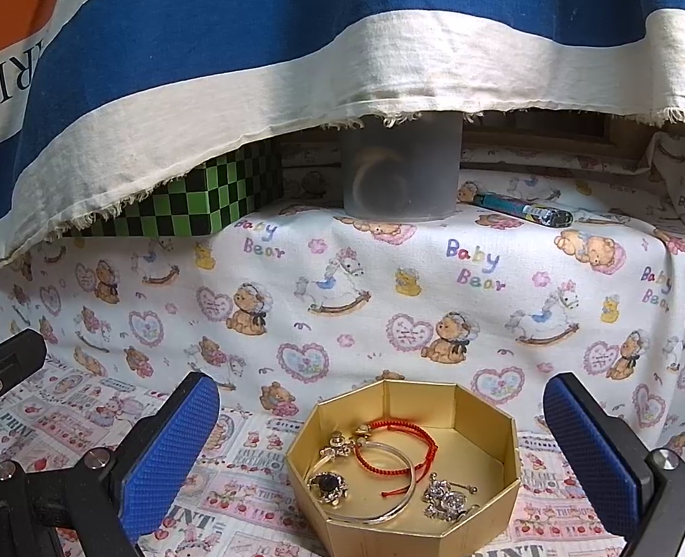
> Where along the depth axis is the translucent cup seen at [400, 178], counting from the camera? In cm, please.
22.9
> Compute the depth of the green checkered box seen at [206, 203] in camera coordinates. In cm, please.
21.4
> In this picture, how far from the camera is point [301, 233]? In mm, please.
232
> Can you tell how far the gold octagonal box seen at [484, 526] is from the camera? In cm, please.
14.8
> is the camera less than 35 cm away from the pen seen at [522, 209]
Yes
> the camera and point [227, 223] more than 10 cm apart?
Yes
